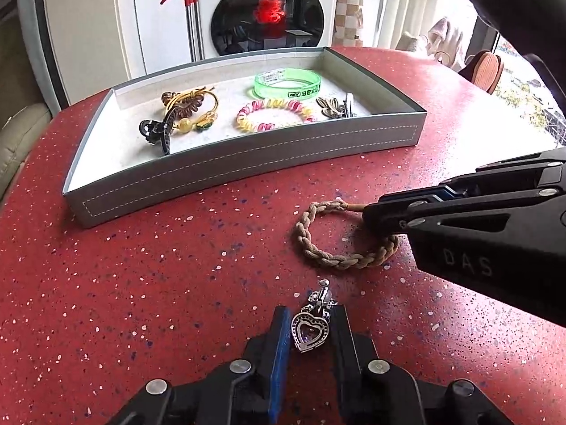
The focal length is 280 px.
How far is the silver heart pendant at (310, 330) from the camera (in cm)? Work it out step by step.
True span ~ 1.8 cm
Endpoints: (305, 312), (315, 348)
Span in the image = sqrt((315 - 305)**2 + (348 - 312)**2) = 37 px
Distance = focal length * true span / span in the image = 280 * 1.8 / 37 = 13.6 cm
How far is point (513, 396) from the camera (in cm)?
10.7
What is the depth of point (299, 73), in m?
0.289
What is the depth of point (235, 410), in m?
0.061
